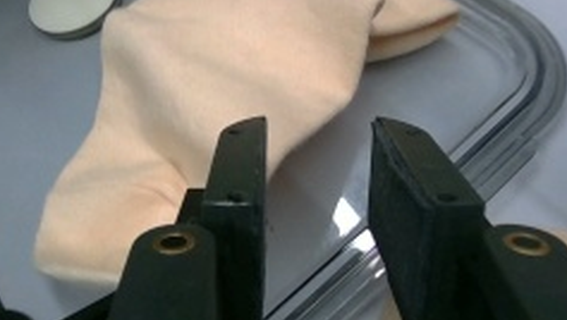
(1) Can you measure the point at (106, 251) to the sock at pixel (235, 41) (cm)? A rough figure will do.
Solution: Around 7 cm
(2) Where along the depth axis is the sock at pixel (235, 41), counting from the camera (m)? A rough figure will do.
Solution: Around 0.15 m
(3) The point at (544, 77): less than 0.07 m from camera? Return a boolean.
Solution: False
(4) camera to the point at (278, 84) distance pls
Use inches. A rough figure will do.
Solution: Around 5 in
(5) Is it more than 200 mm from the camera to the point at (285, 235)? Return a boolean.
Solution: False
